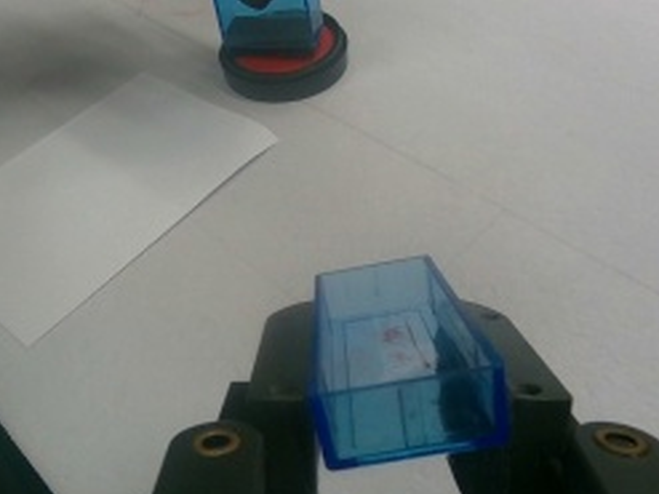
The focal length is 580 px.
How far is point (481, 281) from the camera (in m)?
0.227
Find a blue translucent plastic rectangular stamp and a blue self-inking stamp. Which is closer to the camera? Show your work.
Blue translucent plastic rectangular stamp: at (406, 393), depth ≈ 7.5 cm
Blue self-inking stamp: at (281, 38), depth ≈ 29.0 cm
Comparison: 7.5 < 29.0
Closer: blue translucent plastic rectangular stamp
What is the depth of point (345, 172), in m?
0.267
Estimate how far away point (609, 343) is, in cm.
20.7
